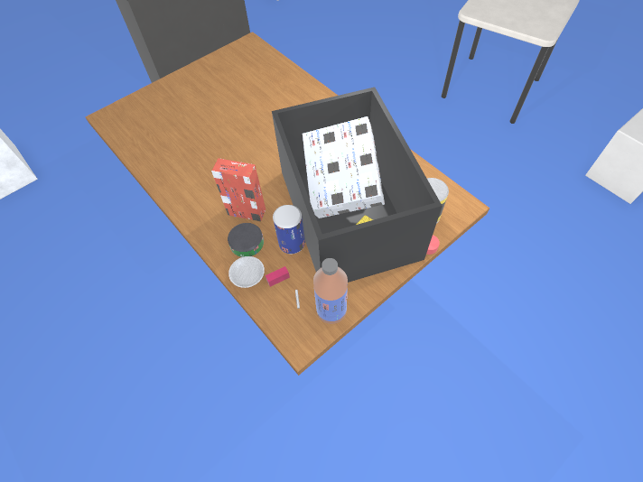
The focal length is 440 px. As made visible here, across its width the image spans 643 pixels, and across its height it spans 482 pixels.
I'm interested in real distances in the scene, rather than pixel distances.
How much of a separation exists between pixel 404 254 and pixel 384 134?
29.7cm

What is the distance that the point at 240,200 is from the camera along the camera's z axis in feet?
3.554

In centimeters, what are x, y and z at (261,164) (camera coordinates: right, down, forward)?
(-17.0, -21.7, 124.7)

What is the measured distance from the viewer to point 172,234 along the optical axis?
77.07 inches

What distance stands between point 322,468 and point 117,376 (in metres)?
0.817

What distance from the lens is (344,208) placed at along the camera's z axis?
3.199 ft

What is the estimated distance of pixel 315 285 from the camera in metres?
0.871

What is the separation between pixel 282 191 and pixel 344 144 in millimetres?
274

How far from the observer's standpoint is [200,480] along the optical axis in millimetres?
1438

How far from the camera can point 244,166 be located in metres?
1.012

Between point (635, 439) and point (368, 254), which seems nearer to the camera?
point (368, 254)

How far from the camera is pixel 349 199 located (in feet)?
3.111

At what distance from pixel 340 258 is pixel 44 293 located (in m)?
1.491

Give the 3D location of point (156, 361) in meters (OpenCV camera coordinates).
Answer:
(-0.618, 0.452, 1.655)

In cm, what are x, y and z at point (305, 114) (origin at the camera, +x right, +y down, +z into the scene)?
(-3.8, -30.7, 106.6)

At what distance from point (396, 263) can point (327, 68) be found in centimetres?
182.9

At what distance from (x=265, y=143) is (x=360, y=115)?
313 millimetres

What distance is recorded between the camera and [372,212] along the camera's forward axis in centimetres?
114.2

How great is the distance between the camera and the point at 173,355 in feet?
5.463
